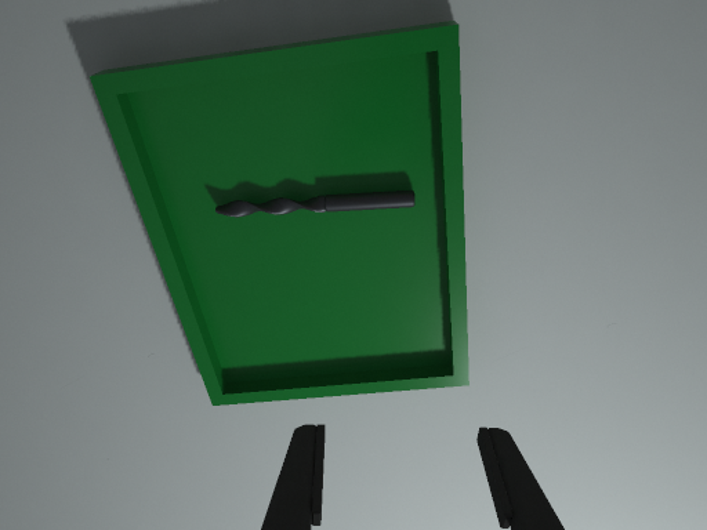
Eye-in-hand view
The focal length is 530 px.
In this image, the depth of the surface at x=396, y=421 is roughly 10.8 inches.
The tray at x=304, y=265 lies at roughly 8.8 inches from the camera.
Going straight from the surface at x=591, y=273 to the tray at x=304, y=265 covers 4.9 inches.
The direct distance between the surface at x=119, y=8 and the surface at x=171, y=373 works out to 6.5 inches.
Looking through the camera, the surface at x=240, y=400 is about 10.0 inches away.
